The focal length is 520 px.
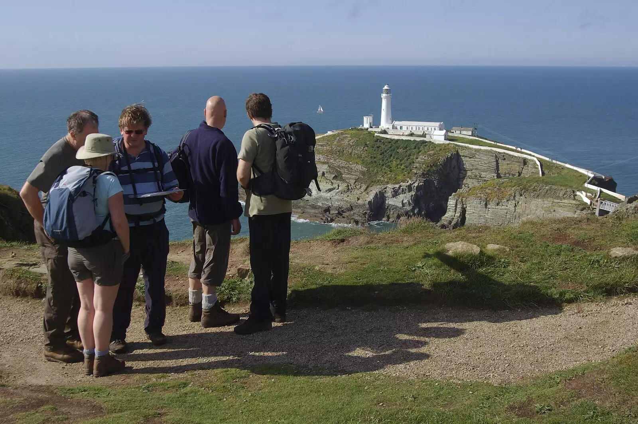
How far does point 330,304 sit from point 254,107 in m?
2.80

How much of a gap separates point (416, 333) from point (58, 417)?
3808 millimetres

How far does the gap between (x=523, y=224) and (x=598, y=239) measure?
56.5 inches

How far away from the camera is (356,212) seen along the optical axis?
5550 cm

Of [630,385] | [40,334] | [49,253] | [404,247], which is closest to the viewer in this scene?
[630,385]

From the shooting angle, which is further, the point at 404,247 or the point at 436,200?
the point at 436,200

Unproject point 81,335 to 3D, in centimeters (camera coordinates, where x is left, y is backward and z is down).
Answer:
(228, -498, 119)

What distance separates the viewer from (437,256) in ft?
26.3

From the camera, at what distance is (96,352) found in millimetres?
4953

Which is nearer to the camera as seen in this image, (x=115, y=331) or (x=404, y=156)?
(x=115, y=331)

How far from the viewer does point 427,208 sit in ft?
194

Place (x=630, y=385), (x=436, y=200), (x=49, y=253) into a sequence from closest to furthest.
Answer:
(x=630, y=385), (x=49, y=253), (x=436, y=200)

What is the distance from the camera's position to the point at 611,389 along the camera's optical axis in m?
4.14

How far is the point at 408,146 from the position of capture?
66.7 metres

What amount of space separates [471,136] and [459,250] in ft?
242

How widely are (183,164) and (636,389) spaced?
4.81 metres

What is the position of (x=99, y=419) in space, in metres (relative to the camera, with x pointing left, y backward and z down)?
(1.61, -3.80, 1.52)

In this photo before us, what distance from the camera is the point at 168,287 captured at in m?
7.61

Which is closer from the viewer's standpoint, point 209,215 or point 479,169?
point 209,215

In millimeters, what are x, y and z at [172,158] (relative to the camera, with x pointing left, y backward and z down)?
(1643, -5773, -597)

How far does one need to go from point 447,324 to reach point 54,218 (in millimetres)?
4464

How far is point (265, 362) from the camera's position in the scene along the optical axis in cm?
545

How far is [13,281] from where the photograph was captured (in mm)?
7652
